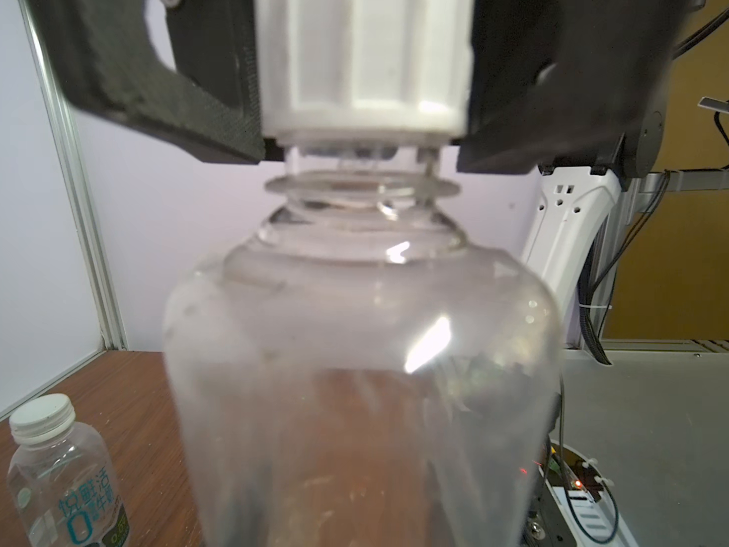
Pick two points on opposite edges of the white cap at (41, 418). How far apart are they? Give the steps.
Physical span ~ 3.4 cm
Edge pixels: (33, 400), (50, 438)
Span in pixels = sqrt((50 - 33)**2 + (438 - 400)**2) = 42 px
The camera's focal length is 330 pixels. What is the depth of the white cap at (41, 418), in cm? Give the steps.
Depth = focal length * physical span / span in pixels = 330 * 3.4 / 42 = 26.7 cm
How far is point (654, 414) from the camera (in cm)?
46.9
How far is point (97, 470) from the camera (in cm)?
29.5
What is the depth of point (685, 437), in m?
0.431
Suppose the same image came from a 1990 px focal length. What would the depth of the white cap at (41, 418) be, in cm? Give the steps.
Depth = focal length * physical span / span in pixels = 1990 * 3.4 / 42 = 161.1 cm
